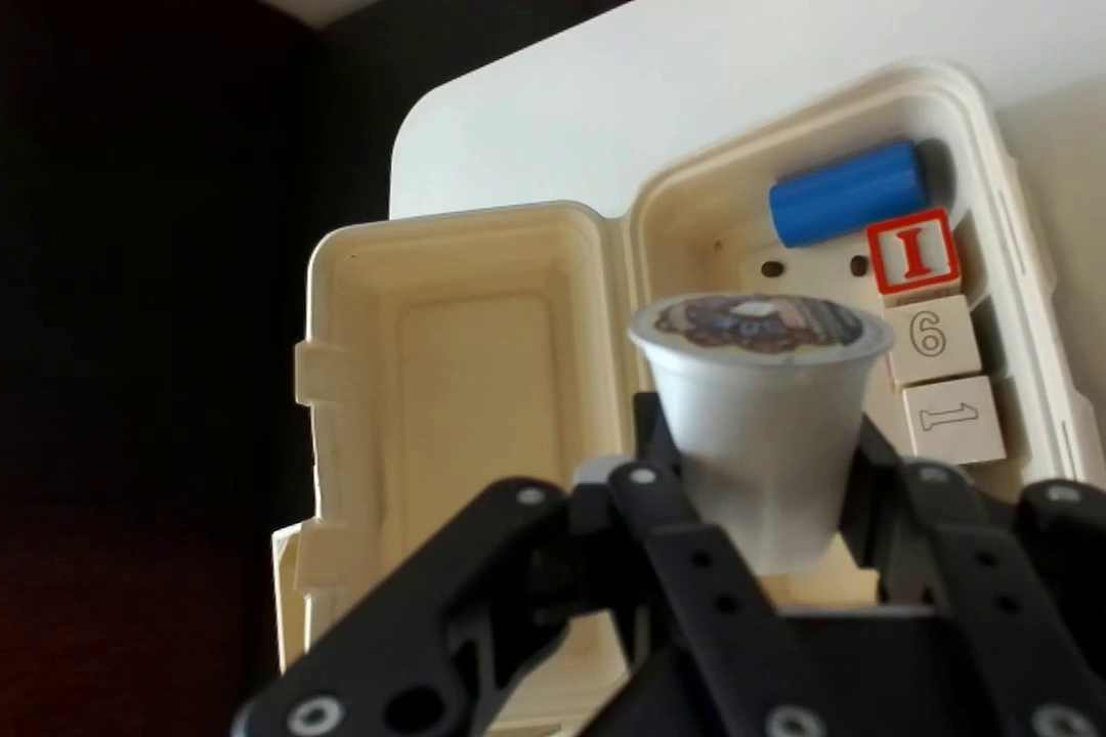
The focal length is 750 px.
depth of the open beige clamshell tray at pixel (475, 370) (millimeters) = 372
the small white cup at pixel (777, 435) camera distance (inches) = 5.2
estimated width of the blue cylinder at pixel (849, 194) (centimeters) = 3.0
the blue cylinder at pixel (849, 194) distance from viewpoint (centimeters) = 31.3
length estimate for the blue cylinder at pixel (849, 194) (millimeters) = 63
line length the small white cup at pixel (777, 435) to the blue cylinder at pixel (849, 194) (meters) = 0.213
